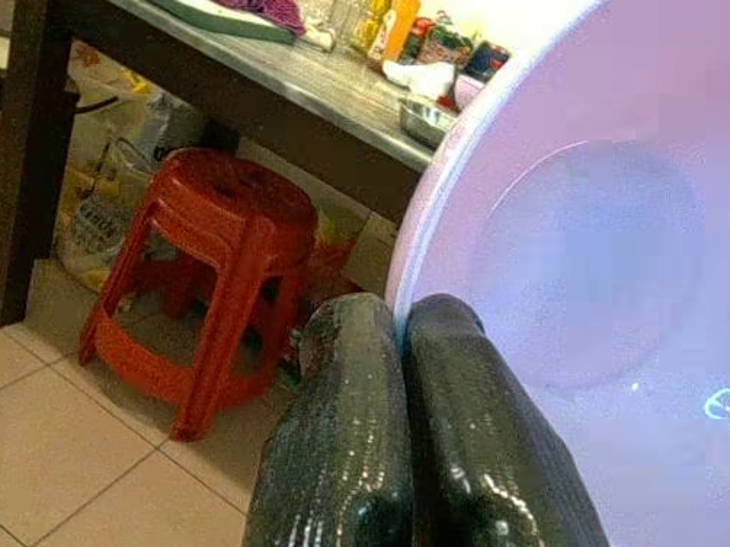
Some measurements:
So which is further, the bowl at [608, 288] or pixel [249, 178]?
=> Pixel [249, 178].
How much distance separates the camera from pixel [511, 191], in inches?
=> 5 inches.
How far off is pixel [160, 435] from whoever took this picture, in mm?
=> 1105 millimetres.
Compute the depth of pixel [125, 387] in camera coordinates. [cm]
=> 117 centimetres.
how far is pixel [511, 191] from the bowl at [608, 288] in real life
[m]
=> 0.04 metres.
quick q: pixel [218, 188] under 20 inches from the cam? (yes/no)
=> No.
